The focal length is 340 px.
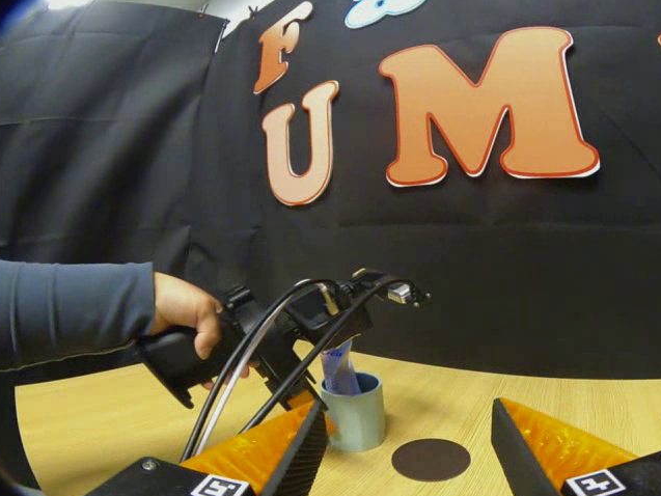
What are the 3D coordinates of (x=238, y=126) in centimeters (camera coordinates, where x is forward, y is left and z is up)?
(91.4, 29.2, 40.9)

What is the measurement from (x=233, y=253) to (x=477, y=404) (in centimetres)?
75.8

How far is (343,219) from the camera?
2.217 ft

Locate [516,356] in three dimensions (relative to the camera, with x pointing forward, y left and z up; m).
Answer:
(0.465, -0.304, -0.208)

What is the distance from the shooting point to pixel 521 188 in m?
0.429

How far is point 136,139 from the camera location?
87.4cm

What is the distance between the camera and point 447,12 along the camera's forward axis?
0.454 meters

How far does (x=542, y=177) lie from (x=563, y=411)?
391 millimetres

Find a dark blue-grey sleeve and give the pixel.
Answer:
(36, 311)

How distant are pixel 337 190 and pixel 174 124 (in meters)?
0.703

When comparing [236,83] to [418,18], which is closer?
[418,18]

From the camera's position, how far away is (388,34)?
54.8 centimetres

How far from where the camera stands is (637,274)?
316mm

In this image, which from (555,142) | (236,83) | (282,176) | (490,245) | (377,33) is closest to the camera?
(555,142)

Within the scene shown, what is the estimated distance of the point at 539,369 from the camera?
43.8 cm

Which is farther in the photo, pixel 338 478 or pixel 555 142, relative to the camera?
pixel 555 142

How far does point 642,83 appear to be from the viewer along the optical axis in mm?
256

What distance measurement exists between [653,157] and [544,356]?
0.399 metres
